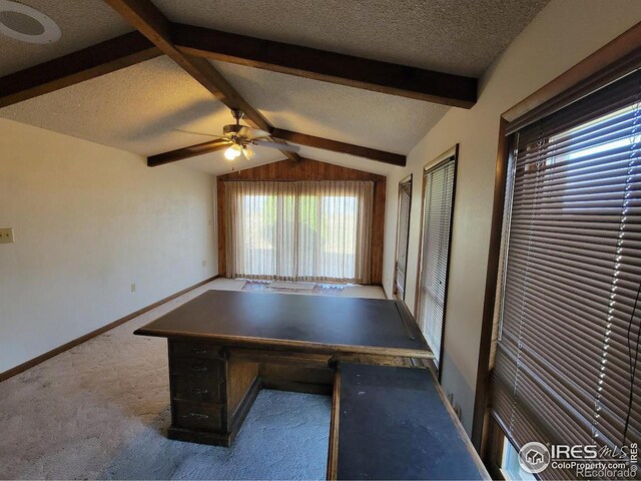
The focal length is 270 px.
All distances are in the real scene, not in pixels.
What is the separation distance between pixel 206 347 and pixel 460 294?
5.14 feet

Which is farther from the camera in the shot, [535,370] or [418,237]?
[418,237]

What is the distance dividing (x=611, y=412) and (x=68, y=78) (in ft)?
9.82

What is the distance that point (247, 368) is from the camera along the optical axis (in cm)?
213

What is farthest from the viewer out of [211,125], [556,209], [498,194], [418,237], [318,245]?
[318,245]

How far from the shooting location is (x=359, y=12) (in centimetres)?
118

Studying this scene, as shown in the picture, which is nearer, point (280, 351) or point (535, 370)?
point (535, 370)

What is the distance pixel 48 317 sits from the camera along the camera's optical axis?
271cm

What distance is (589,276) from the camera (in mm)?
793

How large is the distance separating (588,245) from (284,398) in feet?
7.46

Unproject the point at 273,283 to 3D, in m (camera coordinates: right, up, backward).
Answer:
(-0.96, -0.88, -5.64)

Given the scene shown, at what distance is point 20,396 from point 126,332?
118cm

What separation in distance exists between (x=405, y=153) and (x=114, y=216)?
3.72 metres

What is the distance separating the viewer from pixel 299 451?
178cm

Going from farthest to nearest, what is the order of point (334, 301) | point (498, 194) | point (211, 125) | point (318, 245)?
point (318, 245), point (211, 125), point (334, 301), point (498, 194)

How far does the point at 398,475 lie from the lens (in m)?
0.84

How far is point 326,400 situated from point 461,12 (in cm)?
260

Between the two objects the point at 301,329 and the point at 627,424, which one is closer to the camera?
the point at 627,424

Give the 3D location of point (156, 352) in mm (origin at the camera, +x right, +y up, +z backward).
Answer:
(-1751, -1194, -2922)

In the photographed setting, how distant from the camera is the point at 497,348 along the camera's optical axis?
1270 mm

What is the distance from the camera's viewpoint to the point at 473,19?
3.60ft

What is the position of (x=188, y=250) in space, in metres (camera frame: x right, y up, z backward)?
(-2.43, -0.18, -5.05)

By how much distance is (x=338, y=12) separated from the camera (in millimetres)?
1205
